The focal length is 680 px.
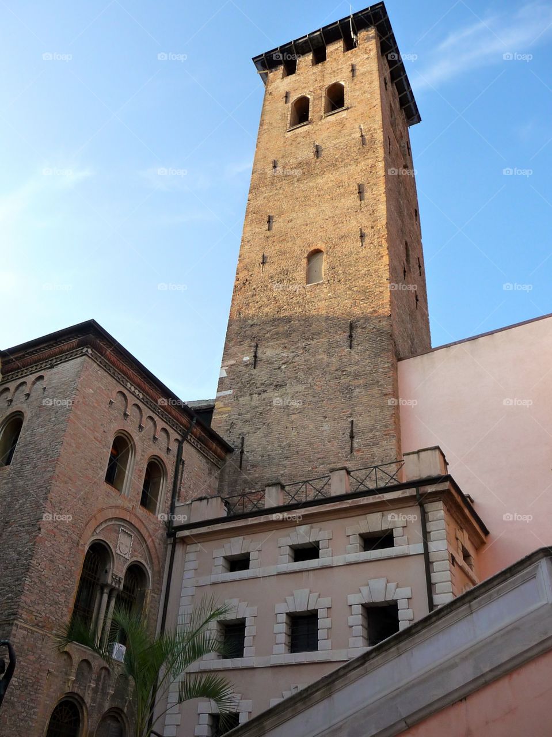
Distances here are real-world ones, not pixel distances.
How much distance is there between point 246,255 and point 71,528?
13.1 metres

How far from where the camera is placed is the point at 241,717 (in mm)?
12742

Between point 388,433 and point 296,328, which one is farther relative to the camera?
point 296,328

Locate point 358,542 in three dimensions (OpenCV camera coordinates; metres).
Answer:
(1.69, 3.56, 13.87)

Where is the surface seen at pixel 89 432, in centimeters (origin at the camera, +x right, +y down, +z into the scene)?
(-396, 135, 1436)

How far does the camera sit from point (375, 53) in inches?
1078

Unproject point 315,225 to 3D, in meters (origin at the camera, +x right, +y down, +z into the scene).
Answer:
(1.34, -4.89, 23.17)

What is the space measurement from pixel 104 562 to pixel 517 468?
9.49m

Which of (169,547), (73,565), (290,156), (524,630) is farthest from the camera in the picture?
(290,156)

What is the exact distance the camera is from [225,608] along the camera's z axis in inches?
555

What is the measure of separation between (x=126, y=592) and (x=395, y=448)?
731 centimetres

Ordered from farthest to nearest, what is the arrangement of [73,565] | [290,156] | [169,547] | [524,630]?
[290,156]
[169,547]
[73,565]
[524,630]

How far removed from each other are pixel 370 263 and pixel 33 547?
13382mm

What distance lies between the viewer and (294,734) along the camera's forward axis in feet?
22.6

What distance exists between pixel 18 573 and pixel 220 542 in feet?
15.9

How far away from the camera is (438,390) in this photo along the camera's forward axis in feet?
59.5

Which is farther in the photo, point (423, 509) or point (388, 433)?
point (388, 433)

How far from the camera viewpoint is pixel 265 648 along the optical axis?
44.1ft

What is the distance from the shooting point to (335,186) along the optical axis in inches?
935

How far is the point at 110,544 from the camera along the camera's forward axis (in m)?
14.1

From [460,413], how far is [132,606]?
30.2 feet

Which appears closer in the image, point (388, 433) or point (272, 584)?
point (272, 584)

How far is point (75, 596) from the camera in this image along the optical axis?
12.8m
